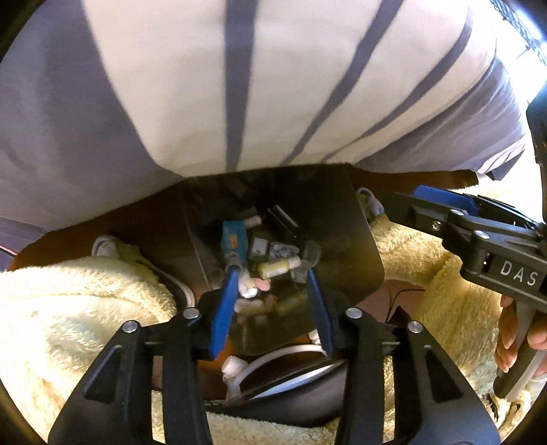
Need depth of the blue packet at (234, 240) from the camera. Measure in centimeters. 38.7 centimeters.
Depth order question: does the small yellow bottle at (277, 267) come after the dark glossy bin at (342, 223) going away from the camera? Yes.
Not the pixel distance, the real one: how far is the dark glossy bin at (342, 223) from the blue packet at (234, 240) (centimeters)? 20.1 centimeters.
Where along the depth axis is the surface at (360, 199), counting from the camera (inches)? 18.3 inches.
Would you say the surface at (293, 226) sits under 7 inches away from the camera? No.
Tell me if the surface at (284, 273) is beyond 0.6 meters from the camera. No.
